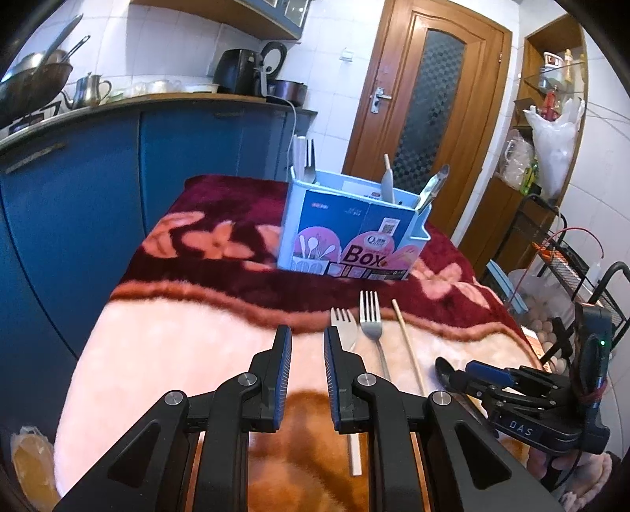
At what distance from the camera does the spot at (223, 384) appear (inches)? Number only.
2.9
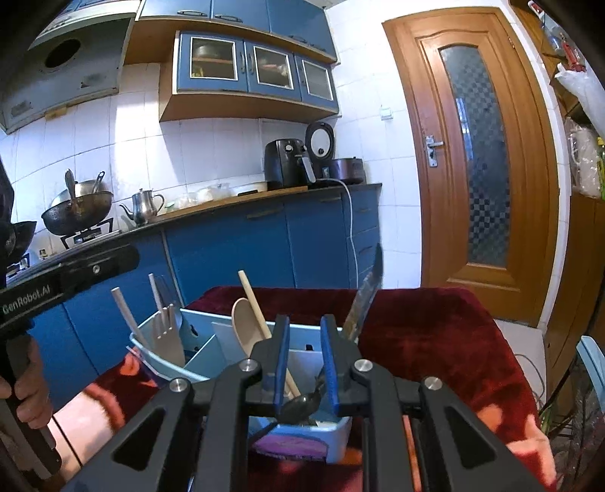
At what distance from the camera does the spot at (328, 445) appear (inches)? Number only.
4.9
